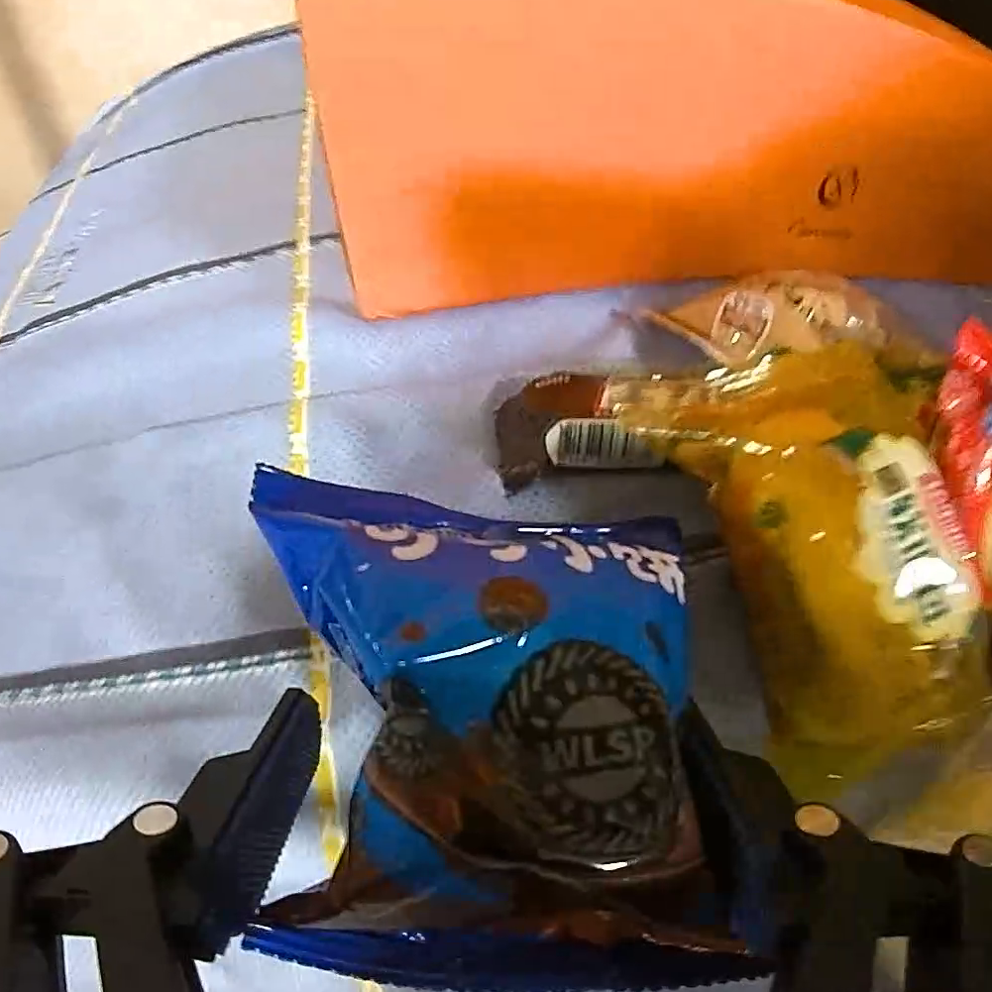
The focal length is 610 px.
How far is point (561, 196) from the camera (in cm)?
15.1
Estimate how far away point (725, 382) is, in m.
0.148
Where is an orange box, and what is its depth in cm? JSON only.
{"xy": [544, 106], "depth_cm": 12.3}
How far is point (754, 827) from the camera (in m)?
0.071
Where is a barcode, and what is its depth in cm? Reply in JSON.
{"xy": [578, 441], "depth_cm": 15.1}
